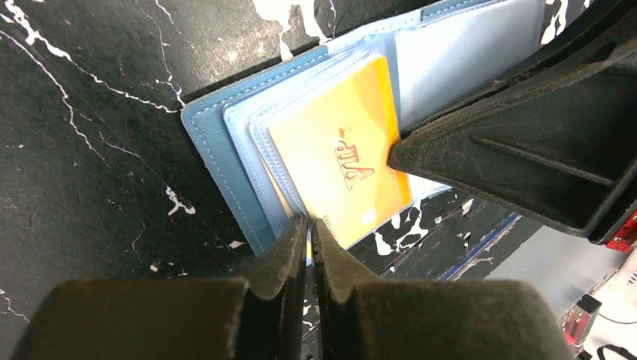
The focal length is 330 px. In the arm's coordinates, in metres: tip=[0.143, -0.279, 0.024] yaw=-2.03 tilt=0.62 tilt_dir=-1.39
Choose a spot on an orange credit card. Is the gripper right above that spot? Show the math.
Orange credit card: at (335, 139)
Where the gripper would land: (297, 211)
Error right in the image ~ 0.013 m
Error up in the image ~ 0.039 m
Image right, in the arm's axes = (cos(yaw), sin(yaw)) = (cos(-2.03), sin(-2.03)) = (-0.443, -0.896)
Image up, in the arm's axes = (-sin(yaw), cos(yaw)) = (0.896, -0.443)
Move = error right * image right + error up * image up = 0.013 * (-0.443, -0.896) + 0.039 * (0.896, -0.443) = (0.029, -0.029) m
Target = tip + move = (0.143, -0.279) + (0.029, -0.029) = (0.172, -0.308) m
Distance to move = sqrt(0.029**2 + (-0.029)**2) = 0.041 m
Lined up (within 0.02 m)? 0.041 >= 0.02, so no
